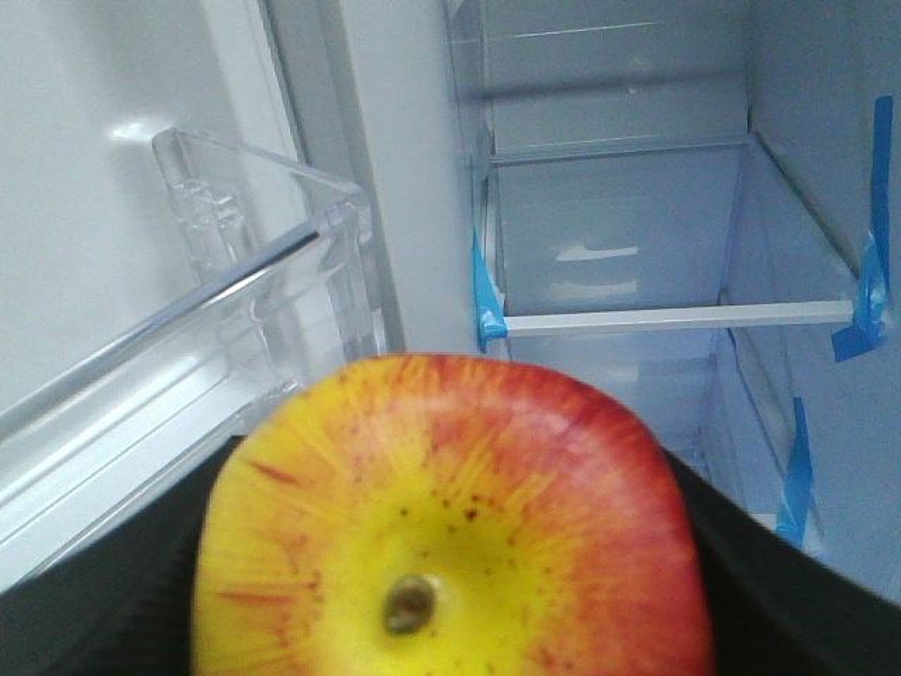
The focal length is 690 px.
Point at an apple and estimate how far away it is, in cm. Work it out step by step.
Pixel: (451, 521)
Endpoints: (206, 515), (684, 515)
Size in the image = 684 - 206 = 478 px
Real size ≈ 5.8 cm
Depth = focal length · real size / size in the image = 690 · 5.8 / 478 = 8.4 cm
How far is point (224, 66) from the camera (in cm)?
24.2
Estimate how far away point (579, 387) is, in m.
0.093
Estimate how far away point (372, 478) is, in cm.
8.3
